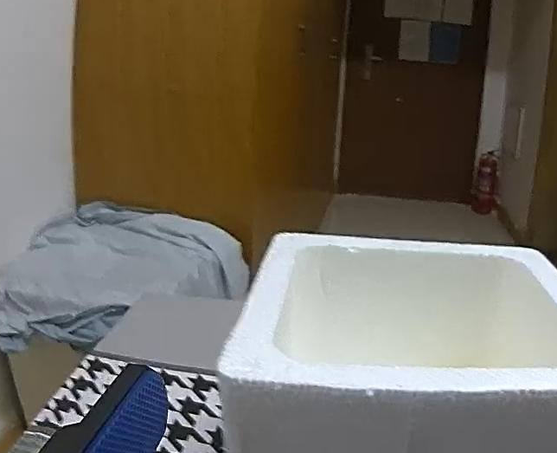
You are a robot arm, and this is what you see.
Which has more distance from the camera: the surface at (x=343, y=204) or the surface at (x=290, y=66)?
Answer: The surface at (x=343, y=204).
Depth reading at the surface at (x=550, y=41)? Write numbers in words.
Answer: Two hundred fifty-one centimetres.
the camera and the surface at (x=380, y=411) more than 41 centimetres apart? (yes/no)
Answer: No.
Check the photo: how much farther is the surface at (x=461, y=79) than the surface at (x=281, y=156)? Write numbers in words.
Answer: One hundred seventy-one centimetres.
